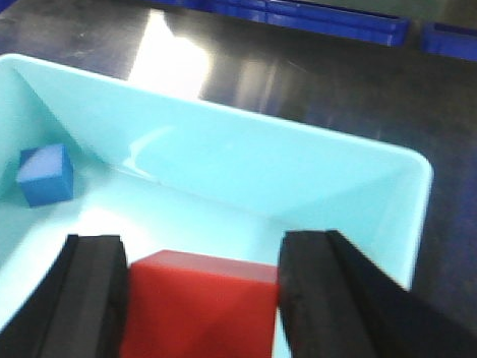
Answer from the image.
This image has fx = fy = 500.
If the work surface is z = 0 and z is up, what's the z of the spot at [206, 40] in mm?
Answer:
0mm.
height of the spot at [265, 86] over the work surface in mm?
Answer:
0mm.
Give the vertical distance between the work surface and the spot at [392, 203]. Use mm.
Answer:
61mm.
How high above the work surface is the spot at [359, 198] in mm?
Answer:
54mm.
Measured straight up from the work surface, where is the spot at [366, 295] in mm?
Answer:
252mm.
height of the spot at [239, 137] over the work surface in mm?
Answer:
83mm.
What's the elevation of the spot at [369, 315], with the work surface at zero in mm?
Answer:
253mm.
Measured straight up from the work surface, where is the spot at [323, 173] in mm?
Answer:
70mm.
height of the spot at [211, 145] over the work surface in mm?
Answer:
68mm.
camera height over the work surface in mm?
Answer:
333mm.
